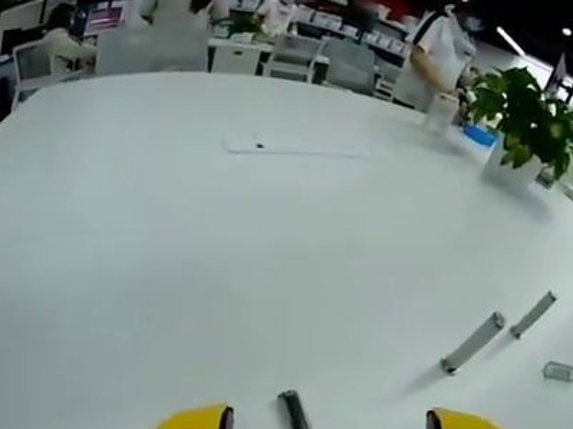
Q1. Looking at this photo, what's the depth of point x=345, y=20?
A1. That's 3.450 meters.

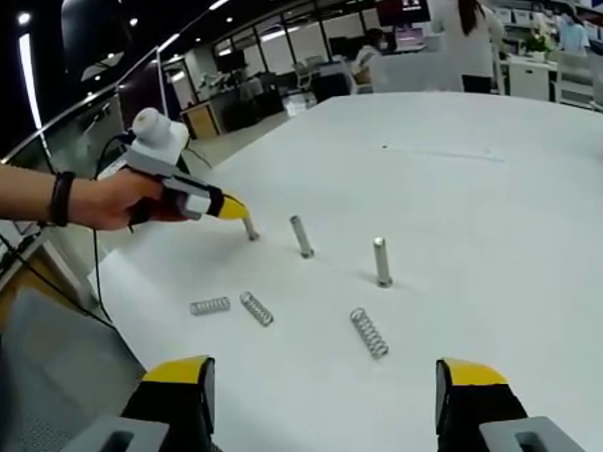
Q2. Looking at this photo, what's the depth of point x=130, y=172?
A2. That's 0.288 meters.

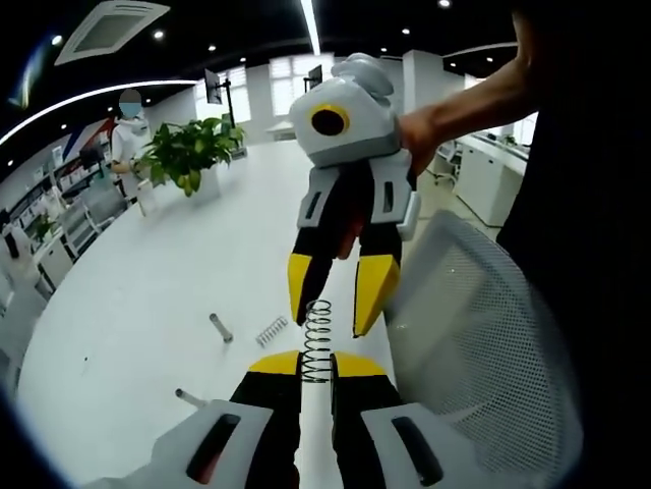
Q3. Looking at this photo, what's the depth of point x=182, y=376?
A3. That's 0.223 meters.

